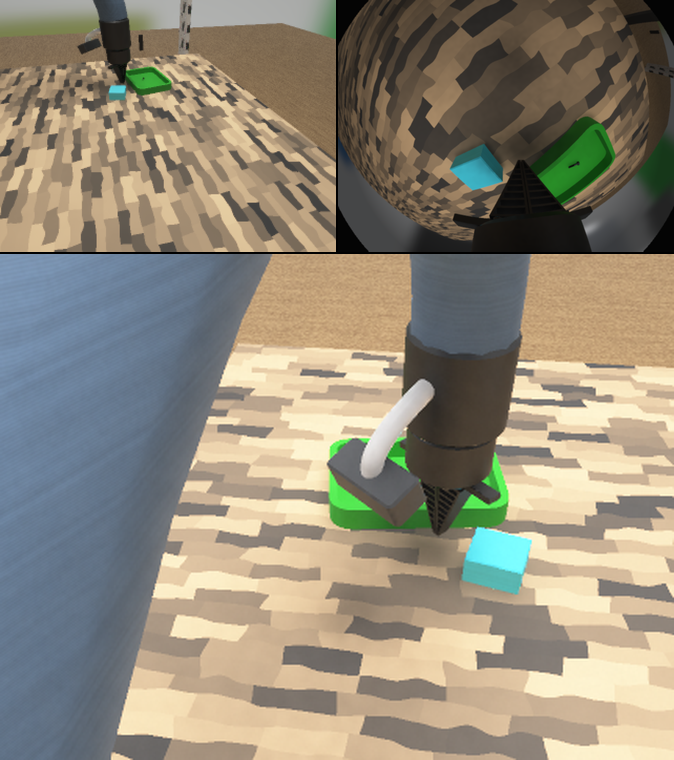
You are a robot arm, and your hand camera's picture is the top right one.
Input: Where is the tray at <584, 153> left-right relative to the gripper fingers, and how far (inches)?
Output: right by 3.6
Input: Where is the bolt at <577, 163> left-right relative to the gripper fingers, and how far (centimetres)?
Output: right by 8.1
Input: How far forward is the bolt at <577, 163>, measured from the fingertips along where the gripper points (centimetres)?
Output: 1.5
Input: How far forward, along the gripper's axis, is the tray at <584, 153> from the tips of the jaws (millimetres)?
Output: 18
